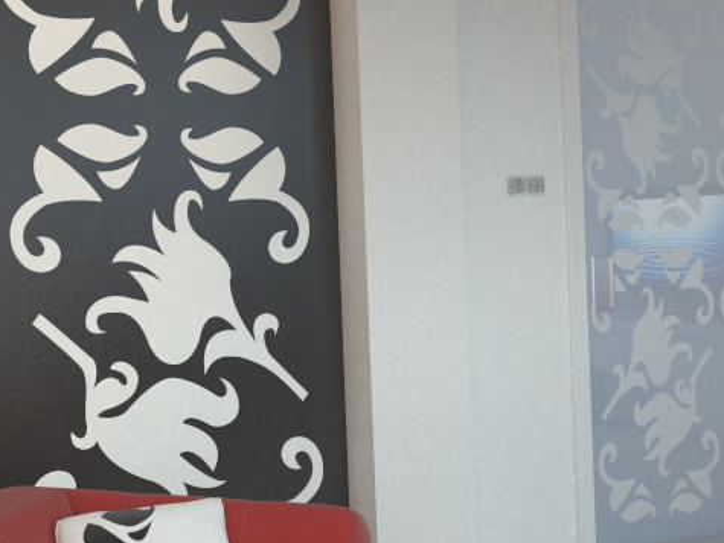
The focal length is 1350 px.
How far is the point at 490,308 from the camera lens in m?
5.12

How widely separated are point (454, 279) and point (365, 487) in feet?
2.61

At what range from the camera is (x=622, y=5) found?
18.1 ft

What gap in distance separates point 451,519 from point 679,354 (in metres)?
1.44

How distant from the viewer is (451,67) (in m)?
4.80

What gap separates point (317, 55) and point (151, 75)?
0.63 metres

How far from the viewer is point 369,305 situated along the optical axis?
15.3ft

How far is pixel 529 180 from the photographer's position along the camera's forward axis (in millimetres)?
5191

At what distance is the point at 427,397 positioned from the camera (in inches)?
188

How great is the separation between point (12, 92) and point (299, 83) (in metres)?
1.01

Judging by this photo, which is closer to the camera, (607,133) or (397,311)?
(397,311)

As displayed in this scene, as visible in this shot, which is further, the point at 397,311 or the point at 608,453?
the point at 608,453

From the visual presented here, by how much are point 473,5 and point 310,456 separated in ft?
5.86

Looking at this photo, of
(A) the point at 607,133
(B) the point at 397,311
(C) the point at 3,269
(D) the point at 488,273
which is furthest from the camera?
(A) the point at 607,133

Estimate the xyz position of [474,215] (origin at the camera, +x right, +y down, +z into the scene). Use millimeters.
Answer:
(425, -210, 5087)

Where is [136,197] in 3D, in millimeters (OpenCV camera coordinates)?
(-744, -244, 4459)

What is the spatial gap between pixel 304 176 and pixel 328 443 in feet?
3.11

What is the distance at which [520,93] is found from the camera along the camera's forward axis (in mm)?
5182

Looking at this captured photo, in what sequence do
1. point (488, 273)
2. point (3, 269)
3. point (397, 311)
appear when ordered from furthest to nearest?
point (488, 273), point (397, 311), point (3, 269)

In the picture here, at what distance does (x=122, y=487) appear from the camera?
4446mm

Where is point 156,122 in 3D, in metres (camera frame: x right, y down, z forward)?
(-0.68, -0.49, 4.49)

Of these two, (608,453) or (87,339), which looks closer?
(87,339)

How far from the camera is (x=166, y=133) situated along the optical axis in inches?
177
